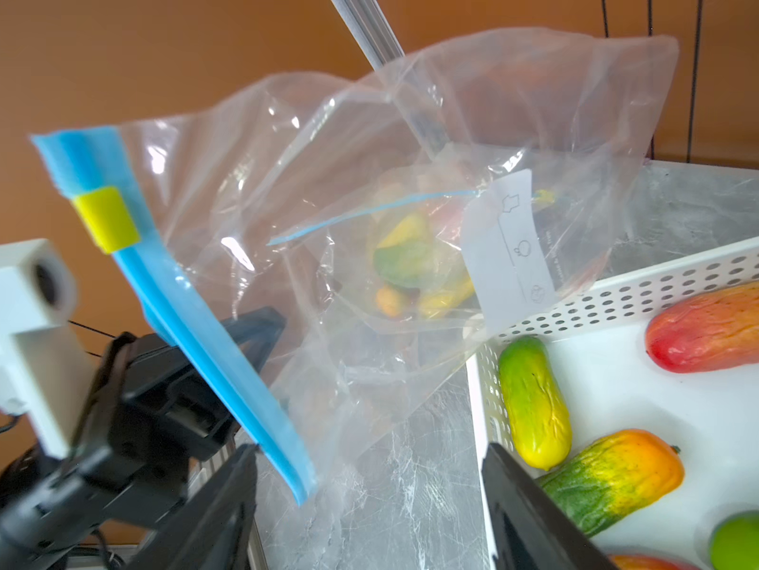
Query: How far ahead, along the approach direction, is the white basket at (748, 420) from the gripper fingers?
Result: About 0.118 metres, forward only.
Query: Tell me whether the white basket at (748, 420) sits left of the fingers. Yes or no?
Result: No.
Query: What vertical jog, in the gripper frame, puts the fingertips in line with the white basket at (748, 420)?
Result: Move 0.118 metres down.
